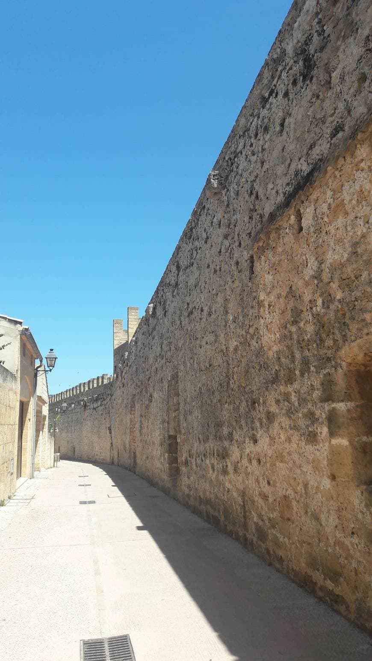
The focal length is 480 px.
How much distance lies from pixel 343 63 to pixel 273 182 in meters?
1.11

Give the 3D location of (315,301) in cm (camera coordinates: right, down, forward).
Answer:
(84, -19, 311)

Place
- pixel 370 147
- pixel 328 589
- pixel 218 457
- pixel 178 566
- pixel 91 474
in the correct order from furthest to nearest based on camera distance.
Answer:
1. pixel 91 474
2. pixel 218 457
3. pixel 178 566
4. pixel 328 589
5. pixel 370 147

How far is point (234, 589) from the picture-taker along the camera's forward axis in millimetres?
3443

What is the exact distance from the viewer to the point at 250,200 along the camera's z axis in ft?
14.5

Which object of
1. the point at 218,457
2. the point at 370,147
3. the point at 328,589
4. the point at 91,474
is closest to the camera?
the point at 370,147

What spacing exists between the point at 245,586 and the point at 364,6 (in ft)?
12.3

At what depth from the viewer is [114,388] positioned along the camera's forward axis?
18.4 m

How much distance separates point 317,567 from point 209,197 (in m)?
3.93

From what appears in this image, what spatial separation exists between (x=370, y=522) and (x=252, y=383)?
182 centimetres

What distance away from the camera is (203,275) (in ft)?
19.9

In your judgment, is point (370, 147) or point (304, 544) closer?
point (370, 147)

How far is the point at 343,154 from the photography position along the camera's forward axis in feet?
8.97

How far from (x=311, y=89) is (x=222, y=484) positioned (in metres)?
3.82

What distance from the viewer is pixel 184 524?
5.79 m

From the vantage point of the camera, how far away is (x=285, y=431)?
356 centimetres

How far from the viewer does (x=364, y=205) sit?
2.57 m

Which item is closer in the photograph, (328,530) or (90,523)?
(328,530)

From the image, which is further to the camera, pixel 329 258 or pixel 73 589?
pixel 73 589

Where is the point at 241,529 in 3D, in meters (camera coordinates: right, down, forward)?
(0.52, 1.87, 4.52)

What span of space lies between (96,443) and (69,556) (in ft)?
58.3

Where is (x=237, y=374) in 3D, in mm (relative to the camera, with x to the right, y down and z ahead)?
(503, 426, 4703)

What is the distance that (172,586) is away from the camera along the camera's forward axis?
3.63 metres
